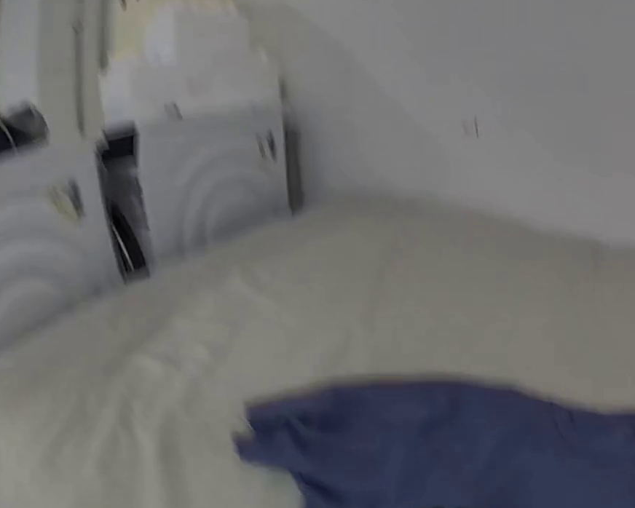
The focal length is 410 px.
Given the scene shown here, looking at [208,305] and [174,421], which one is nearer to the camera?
[174,421]

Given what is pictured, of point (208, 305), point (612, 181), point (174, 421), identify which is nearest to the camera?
point (174, 421)

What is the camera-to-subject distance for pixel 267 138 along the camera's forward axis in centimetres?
133.4

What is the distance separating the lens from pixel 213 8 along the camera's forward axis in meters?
1.117

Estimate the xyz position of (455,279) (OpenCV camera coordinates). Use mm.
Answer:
(244, 44, 707)

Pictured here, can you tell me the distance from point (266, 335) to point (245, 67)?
0.998m

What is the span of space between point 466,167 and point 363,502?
41.06 inches

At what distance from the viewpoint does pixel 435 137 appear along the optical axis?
46.56 inches

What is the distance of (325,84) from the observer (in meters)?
1.355

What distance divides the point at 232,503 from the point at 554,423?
0.330 meters

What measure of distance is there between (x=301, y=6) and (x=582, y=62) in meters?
0.933

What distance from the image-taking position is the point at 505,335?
0.516 m

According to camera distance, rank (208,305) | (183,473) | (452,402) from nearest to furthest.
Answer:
(183,473), (452,402), (208,305)

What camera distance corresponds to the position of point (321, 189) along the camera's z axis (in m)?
1.490

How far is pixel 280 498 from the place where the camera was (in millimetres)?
328

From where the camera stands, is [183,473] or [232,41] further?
[232,41]

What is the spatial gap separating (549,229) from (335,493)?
1010mm

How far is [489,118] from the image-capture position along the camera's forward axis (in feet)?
3.498

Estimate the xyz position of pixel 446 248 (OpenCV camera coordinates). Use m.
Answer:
(0.276, -0.015, 0.865)

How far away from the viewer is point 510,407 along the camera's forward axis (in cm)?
37.7

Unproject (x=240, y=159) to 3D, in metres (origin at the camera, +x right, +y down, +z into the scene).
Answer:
(-0.241, -0.285, 1.253)

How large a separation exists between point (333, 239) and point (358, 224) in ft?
0.415

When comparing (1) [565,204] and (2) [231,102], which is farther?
(2) [231,102]
